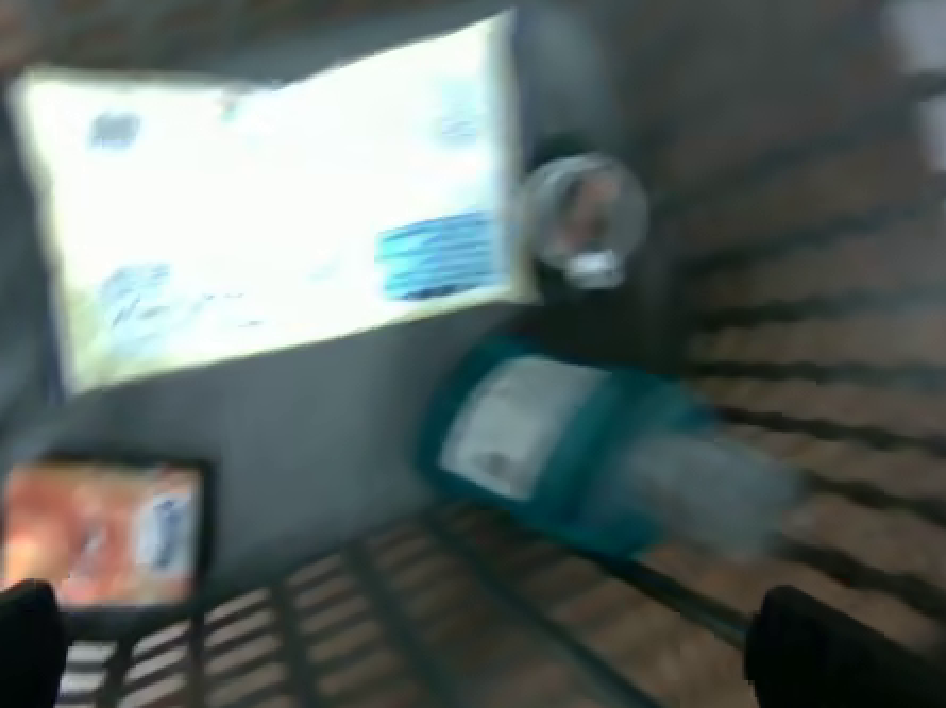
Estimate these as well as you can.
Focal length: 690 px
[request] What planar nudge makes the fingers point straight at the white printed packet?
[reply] left: 6.2 cm, then up: 0.3 cm
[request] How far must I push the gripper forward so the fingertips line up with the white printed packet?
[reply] 23.7 cm
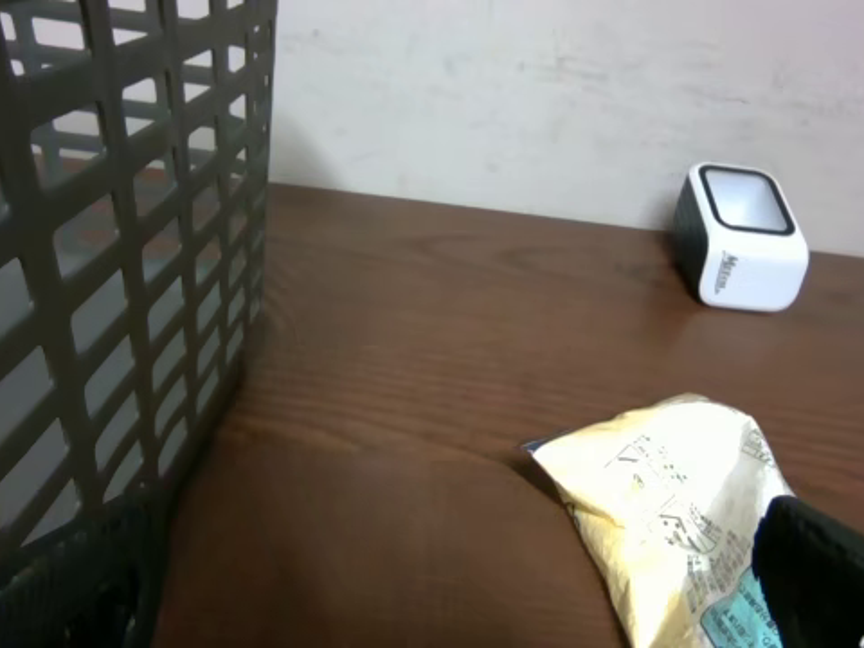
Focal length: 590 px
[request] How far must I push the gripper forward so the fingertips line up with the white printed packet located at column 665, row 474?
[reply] 13.7 cm
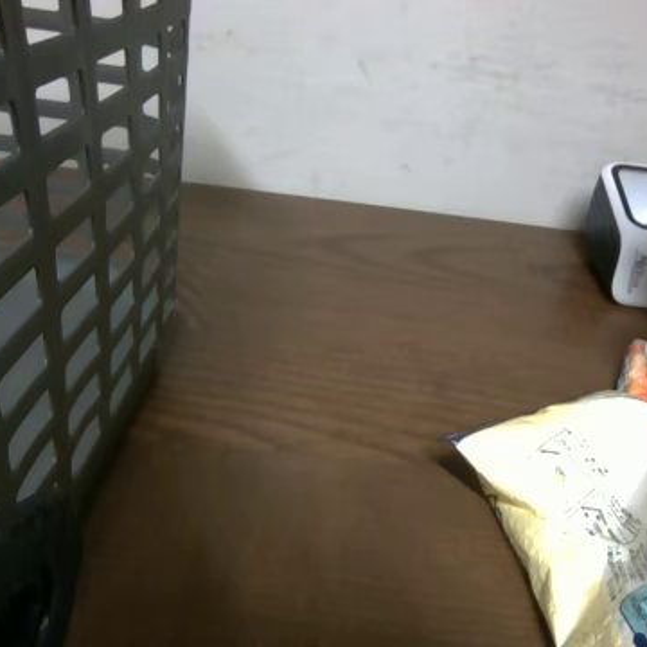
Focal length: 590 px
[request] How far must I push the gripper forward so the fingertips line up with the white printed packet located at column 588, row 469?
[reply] 13.8 cm
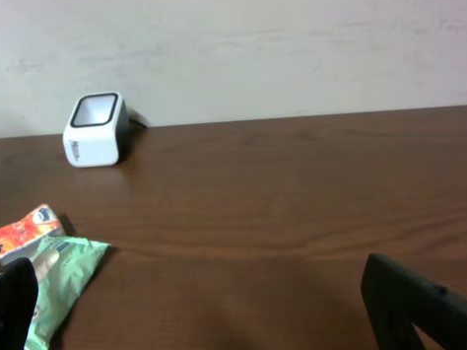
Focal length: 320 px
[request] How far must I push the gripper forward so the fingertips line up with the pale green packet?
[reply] 16.7 cm
